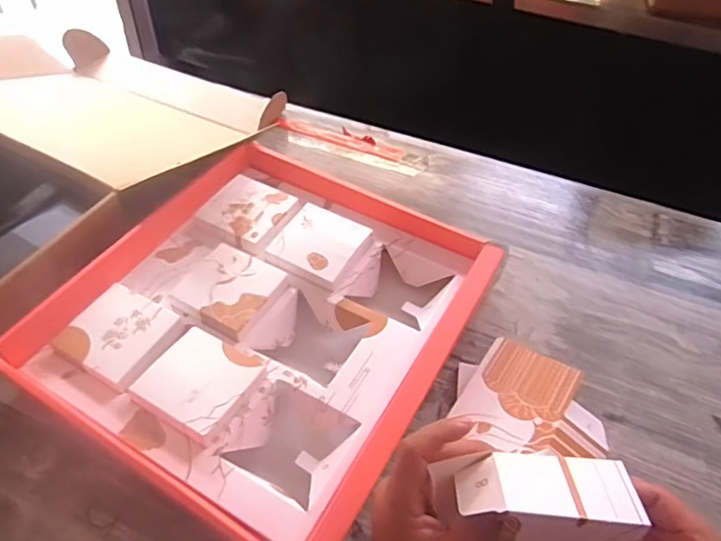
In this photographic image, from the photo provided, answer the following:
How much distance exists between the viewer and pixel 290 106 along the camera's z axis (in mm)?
840

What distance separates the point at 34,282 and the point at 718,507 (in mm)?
668

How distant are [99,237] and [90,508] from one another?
278 millimetres

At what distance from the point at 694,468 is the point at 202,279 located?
0.492 metres

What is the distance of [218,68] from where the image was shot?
60.15 inches

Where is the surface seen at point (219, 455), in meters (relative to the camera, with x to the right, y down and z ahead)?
(-0.117, 0.154, 0.438)

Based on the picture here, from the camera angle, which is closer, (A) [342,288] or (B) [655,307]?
(A) [342,288]

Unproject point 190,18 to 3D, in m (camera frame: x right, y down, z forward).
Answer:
(-0.719, -1.054, 2.321)

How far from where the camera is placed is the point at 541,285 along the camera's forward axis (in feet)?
2.089

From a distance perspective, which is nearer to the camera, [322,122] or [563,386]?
[563,386]

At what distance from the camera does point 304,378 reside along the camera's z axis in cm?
48.9

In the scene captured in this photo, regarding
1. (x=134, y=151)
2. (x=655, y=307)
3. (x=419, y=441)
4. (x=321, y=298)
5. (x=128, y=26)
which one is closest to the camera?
(x=419, y=441)

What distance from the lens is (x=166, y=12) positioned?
2.302 metres

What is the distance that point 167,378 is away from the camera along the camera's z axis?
0.465 m

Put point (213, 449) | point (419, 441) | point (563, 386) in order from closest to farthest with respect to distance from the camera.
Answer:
point (419, 441), point (213, 449), point (563, 386)

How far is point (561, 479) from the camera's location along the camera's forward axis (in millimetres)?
352

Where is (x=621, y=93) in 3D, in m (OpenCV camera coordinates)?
(0.481, -0.325, 1.065)

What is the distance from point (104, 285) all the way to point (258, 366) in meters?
0.190

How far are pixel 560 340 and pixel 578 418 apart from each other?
0.359 ft

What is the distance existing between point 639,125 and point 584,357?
69.4 cm

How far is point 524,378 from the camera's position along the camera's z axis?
509mm

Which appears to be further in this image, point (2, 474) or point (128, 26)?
point (128, 26)

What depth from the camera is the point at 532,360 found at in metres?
0.521
